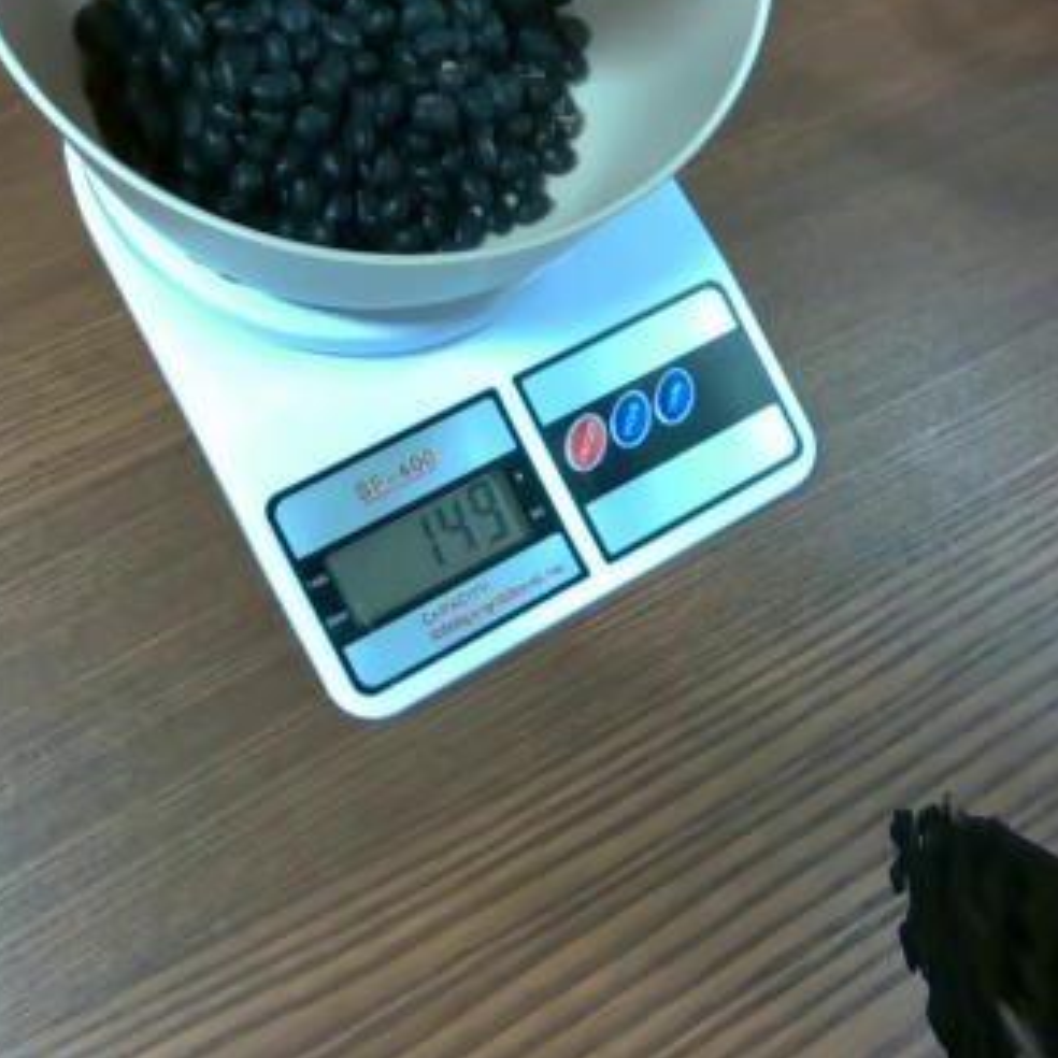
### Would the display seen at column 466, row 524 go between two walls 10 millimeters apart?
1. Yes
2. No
2

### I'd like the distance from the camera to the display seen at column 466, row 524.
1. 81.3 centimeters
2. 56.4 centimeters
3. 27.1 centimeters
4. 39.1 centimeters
3

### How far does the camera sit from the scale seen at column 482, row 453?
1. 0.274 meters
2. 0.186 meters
1

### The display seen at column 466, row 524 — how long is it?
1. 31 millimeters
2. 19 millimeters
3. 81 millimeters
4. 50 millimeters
4

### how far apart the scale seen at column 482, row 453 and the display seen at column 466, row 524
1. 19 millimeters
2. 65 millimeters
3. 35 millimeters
1

